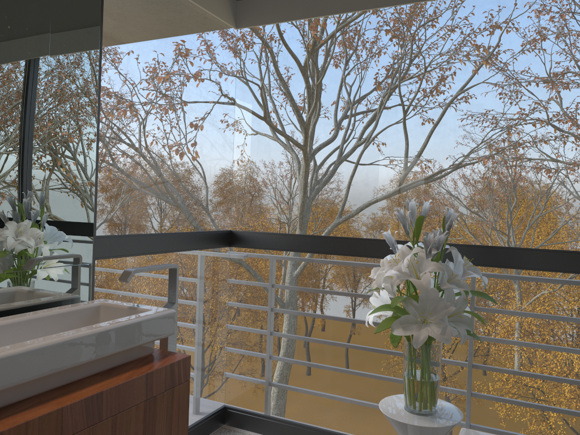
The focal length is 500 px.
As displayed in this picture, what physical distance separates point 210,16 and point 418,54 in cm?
823

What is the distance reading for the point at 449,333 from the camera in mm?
1680

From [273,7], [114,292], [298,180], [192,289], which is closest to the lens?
[273,7]

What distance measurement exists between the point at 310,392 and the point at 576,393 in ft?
85.8

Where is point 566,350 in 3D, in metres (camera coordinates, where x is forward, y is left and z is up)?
(4.78, -2.63, -1.31)

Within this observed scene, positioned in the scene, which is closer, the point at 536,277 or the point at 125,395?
the point at 125,395

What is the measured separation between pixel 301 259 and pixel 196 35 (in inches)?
136

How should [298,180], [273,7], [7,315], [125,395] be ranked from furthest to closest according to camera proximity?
[298,180], [273,7], [7,315], [125,395]

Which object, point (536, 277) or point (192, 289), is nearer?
point (536, 277)

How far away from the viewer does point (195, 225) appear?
48.6ft

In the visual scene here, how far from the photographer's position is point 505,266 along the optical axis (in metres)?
2.17

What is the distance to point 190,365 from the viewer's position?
1.69 meters

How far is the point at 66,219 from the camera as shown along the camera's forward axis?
5.84ft

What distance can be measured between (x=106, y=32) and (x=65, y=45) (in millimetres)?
6007

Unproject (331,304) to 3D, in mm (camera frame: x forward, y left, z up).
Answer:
(4687, -389, -858)

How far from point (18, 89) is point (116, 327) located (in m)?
0.81

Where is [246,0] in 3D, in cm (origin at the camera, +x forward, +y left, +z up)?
(271, 24, 114)

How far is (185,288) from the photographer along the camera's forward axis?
36.5m

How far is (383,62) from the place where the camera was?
15.7 feet

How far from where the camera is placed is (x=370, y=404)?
6.05 metres

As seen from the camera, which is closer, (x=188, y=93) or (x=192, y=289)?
(x=188, y=93)

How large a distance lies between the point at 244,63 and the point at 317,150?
473cm

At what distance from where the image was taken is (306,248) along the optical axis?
258 centimetres
